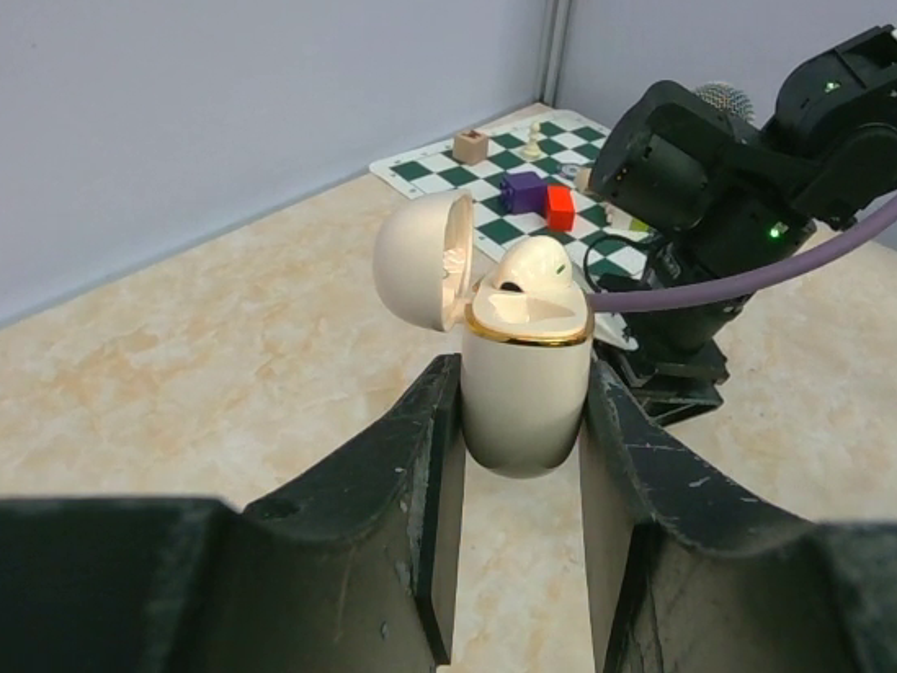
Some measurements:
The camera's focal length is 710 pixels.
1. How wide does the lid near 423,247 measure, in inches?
0.6 in
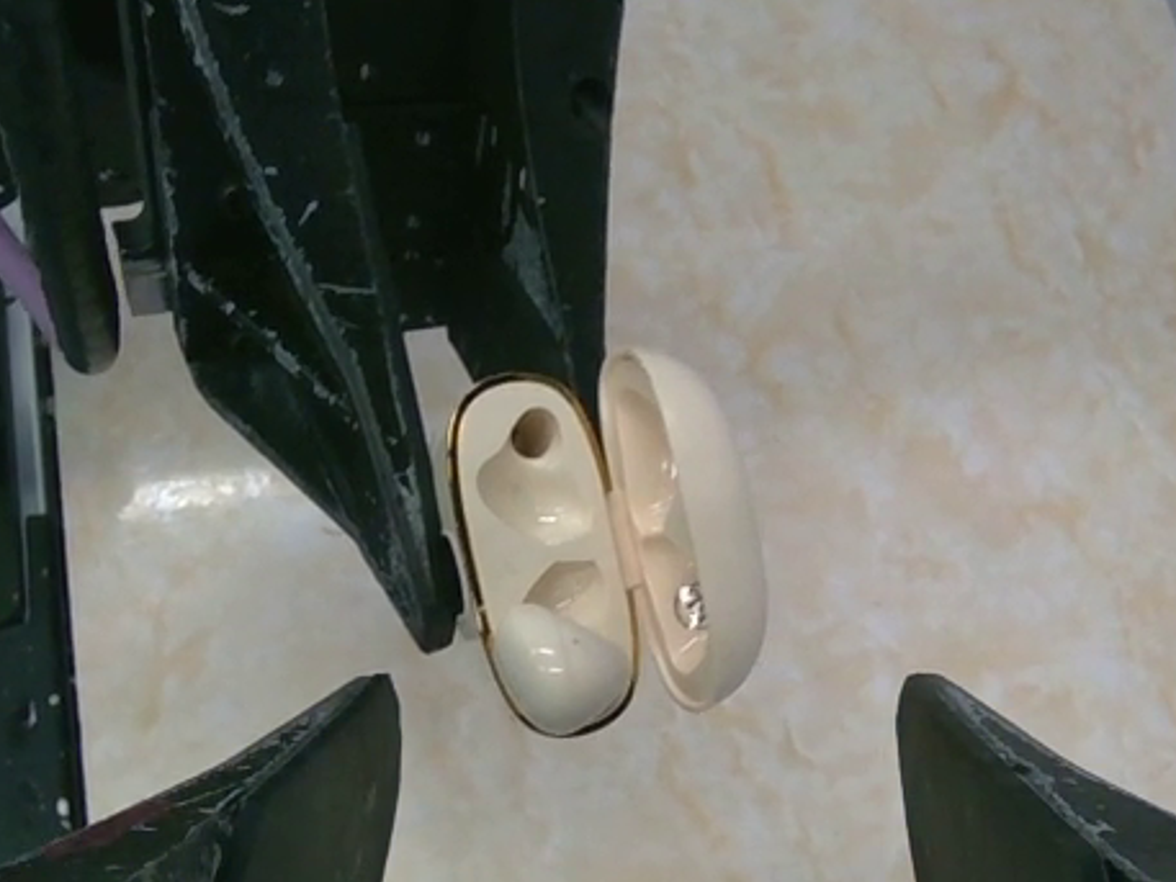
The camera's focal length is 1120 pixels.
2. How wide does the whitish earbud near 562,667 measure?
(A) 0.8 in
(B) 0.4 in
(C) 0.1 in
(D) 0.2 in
A
